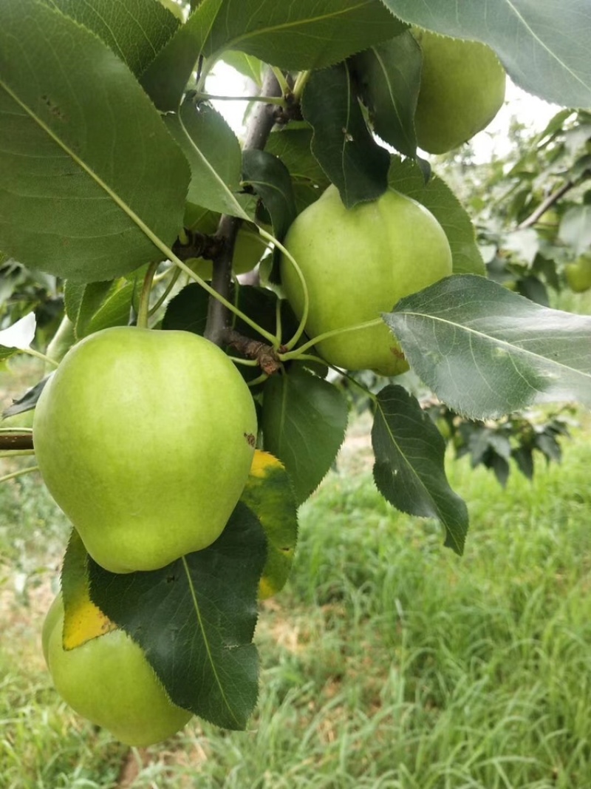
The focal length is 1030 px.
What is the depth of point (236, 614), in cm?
37.8
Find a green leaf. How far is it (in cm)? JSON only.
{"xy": [198, 621], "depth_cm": 37.7}
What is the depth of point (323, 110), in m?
0.41
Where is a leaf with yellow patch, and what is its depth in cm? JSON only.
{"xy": [272, 517], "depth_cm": 40.1}
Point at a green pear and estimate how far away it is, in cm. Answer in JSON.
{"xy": [144, 443], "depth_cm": 33.4}
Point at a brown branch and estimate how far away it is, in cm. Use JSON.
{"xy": [233, 222], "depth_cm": 42.2}
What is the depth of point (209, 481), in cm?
34.8
